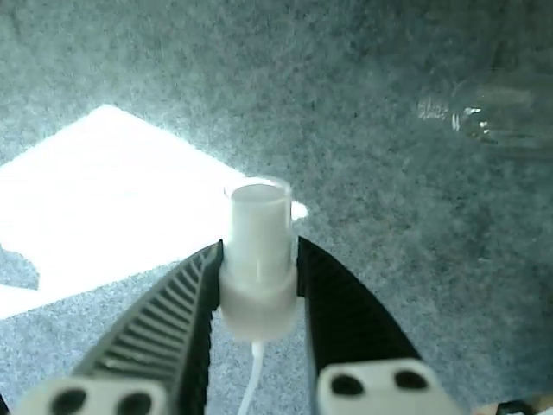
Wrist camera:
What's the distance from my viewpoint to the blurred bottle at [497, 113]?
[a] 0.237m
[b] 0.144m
a
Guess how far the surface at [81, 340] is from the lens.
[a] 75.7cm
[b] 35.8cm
b
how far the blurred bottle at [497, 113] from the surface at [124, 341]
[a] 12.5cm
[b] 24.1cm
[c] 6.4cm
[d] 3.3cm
b
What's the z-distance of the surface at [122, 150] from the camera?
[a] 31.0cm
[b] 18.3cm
a
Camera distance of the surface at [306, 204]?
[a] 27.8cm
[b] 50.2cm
a
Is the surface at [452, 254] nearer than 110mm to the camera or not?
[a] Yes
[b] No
b
